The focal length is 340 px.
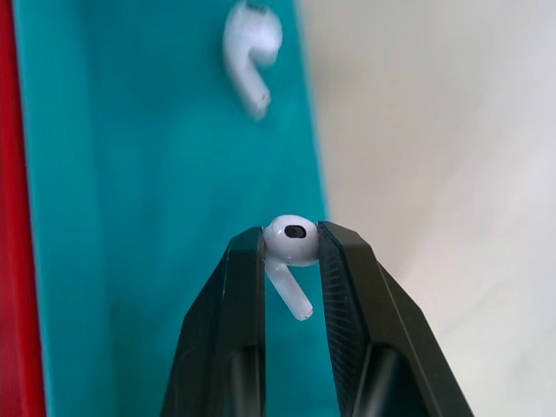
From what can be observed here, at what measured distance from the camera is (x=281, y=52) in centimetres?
14.3

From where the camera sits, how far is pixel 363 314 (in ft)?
0.205

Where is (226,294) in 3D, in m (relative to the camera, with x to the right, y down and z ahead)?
(-0.009, 0.016, 0.066)

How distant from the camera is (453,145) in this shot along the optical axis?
151 millimetres

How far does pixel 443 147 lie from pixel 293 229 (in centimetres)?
9.2

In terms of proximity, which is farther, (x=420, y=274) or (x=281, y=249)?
(x=420, y=274)

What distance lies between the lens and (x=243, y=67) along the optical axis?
0.135 m

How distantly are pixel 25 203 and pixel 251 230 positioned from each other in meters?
0.067

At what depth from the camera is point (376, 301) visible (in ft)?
0.212

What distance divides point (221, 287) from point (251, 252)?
11mm

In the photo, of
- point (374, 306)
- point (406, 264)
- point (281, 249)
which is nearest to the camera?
point (374, 306)

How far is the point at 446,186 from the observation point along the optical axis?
148 mm

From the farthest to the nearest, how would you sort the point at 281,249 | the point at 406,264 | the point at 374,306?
the point at 406,264
the point at 281,249
the point at 374,306

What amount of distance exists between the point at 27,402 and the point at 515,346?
0.177m

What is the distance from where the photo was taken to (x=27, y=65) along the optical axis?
4.14 inches

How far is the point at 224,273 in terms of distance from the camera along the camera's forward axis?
0.235 feet

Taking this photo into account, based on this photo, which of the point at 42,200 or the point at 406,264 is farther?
the point at 406,264

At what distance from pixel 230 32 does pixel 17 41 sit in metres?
0.071

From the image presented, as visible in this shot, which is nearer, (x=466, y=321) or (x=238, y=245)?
(x=238, y=245)

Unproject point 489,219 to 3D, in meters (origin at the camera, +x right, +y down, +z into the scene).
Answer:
(0.095, 0.005, 0.148)

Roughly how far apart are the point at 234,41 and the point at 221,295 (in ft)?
0.351

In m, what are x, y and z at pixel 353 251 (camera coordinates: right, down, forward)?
(0.018, 0.009, 0.075)

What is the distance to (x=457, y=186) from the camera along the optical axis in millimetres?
149
